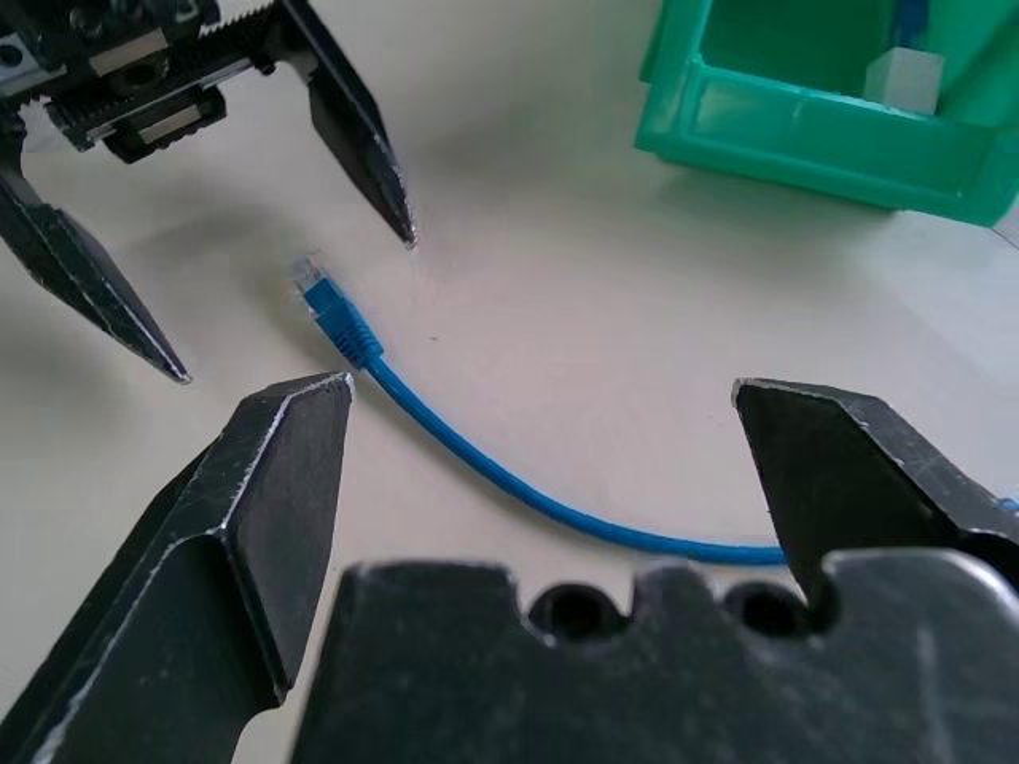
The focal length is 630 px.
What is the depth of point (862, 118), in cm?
19.1
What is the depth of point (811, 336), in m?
0.203
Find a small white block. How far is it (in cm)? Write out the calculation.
Location: (903, 78)
Edge pixels: (866, 72), (940, 85)
Size in pixels = sqrt((940 - 866)^2 + (85 - 72)^2) = 75 px
Real size: about 2.7 cm
Depth = focal length * real size / size in pixels = 630 * 2.7 / 75 = 22.7 cm
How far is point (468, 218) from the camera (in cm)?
21.6
